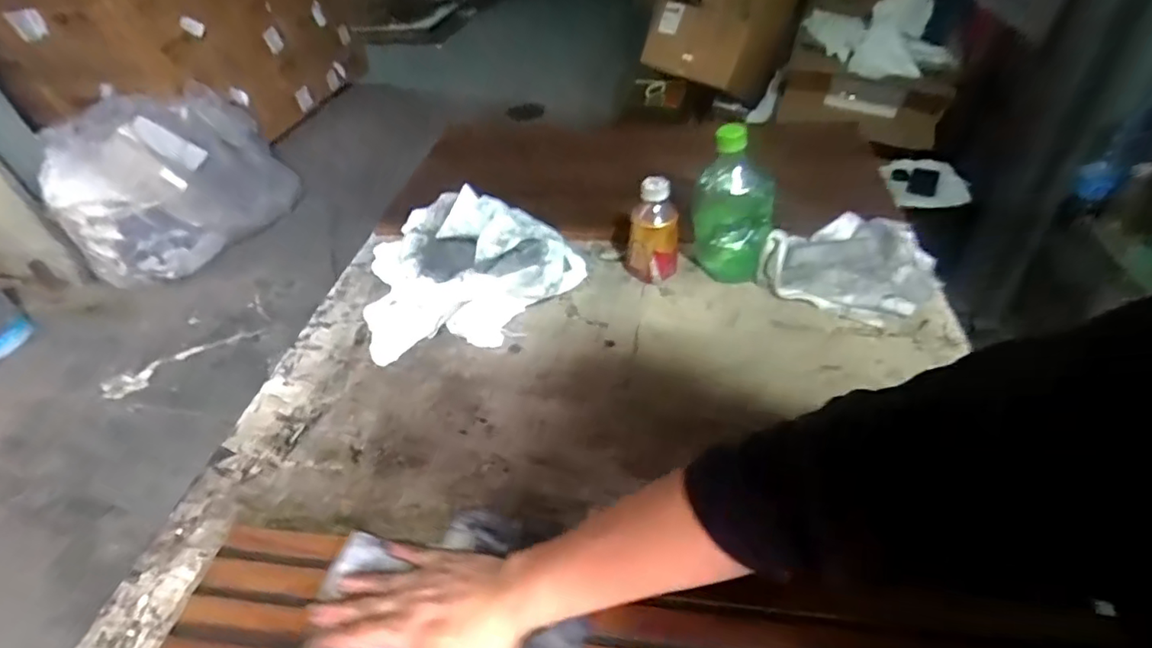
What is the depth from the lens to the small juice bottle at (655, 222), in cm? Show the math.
Edge pixels: (656, 175), (650, 282)
Actual size across the view ≈ 13.8 cm
Size in pixels = sqrt((656 - 650)^2 + (282 - 175)^2) = 107 px
Focal length ≈ 560 px
Depth = focal length * actual size / size in pixels = 560 * 13.8 / 107 = 72.2 cm
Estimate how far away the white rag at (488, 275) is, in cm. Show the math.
Edge pixels: (373, 361), (548, 224)
Actual size across the view ≈ 29.7 cm
Size in pixels = sqrt((548 - 373)^2 + (361 - 224)^2) = 222 px
Depth = focal length * actual size / size in pixels = 560 * 29.7 / 222 = 74.9 cm
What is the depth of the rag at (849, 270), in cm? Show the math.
Edge pixels: (767, 237), (939, 290)
Actual size across the view ≈ 23.2 cm
Size in pixels = sqrt((939 - 767)^2 + (290 - 237)^2) = 180 px
Depth = focal length * actual size / size in pixels = 560 * 23.2 / 180 = 72.2 cm
